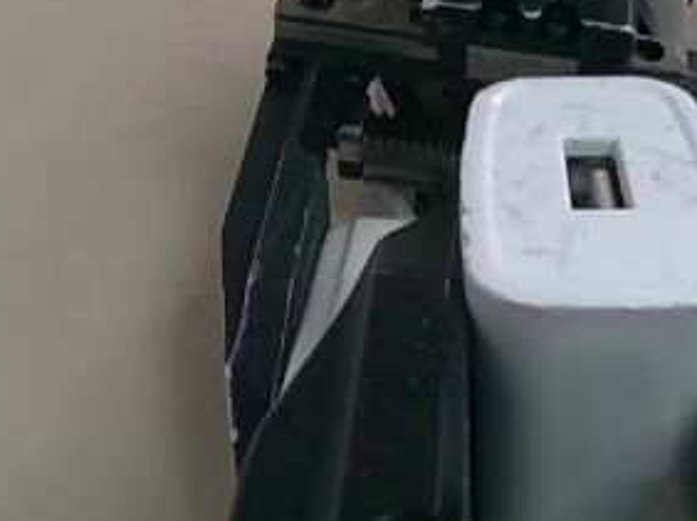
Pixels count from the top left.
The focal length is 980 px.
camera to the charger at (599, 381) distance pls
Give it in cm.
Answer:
~7.1 cm
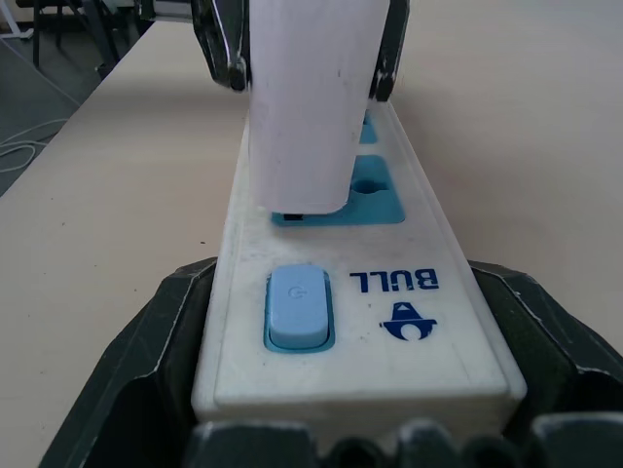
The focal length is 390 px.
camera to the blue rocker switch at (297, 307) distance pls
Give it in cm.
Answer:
~7.0 cm
